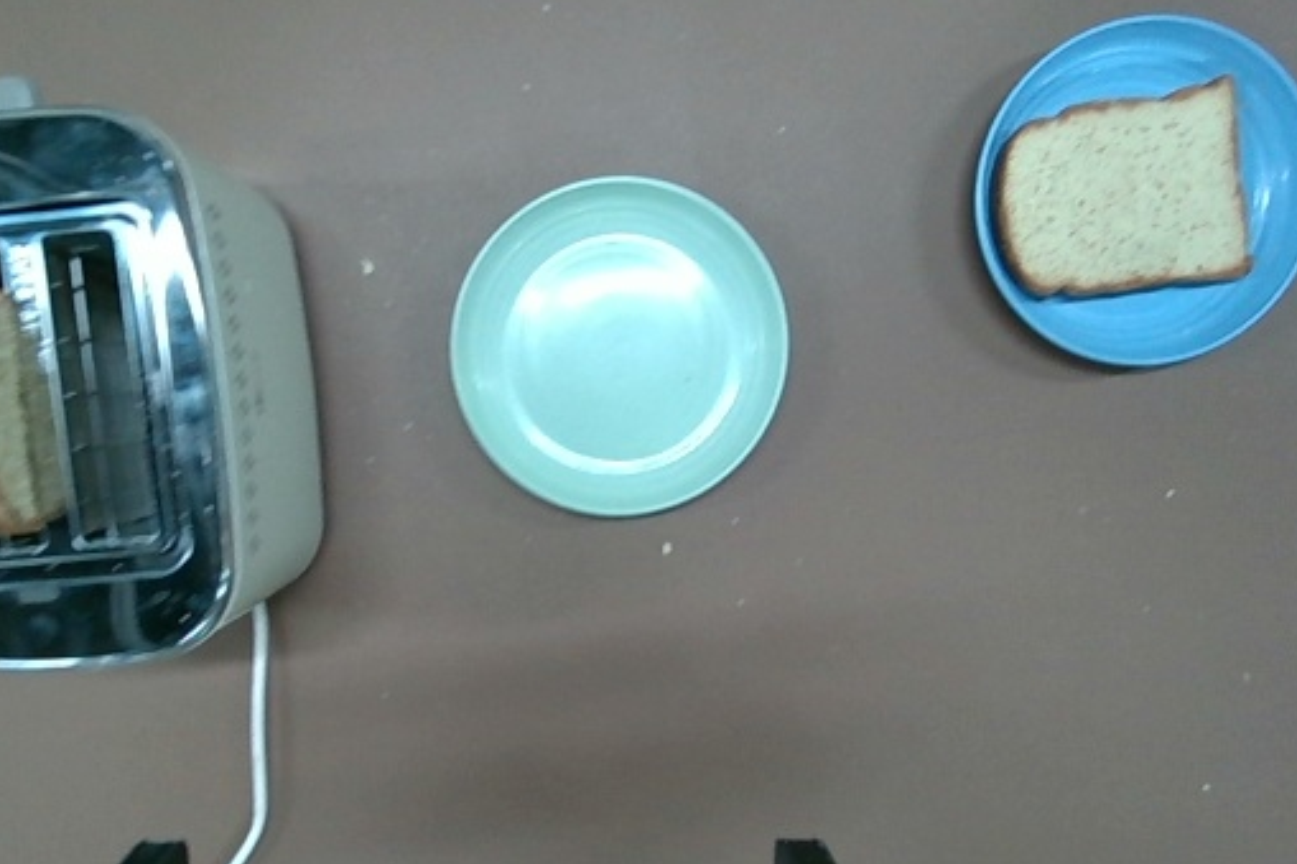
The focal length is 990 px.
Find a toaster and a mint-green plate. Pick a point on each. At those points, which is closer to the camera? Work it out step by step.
Toaster: pixel (146, 271), depth ≈ 43.0 cm
Mint-green plate: pixel (623, 324), depth ≈ 60.0 cm
Depths: 43.0 < 60.0
Closer to the camera: toaster
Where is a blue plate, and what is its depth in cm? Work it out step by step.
Pixel: (1132, 57)
Edge pixels: (1022, 316), (1276, 62)
Size in the image = √((1276 - 1022)² + (316 - 62)²) = 359 px
Real size ≈ 19.8 cm
Depth = focal length × real size / size in the image = 990 × 19.8 / 359 = 54.6 cm
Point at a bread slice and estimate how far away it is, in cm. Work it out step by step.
Pixel: (1119, 194)
Edge pixels: (996, 204), (1239, 177)
Size in the image = √((1239 - 996)² + (204 - 177)²) = 244 px
Real size ≈ 13.7 cm
Depth = focal length × real size / size in the image = 990 × 13.7 / 244 = 55.6 cm
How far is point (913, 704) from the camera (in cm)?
62.6
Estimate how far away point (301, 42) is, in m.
0.59
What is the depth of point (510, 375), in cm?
60.3
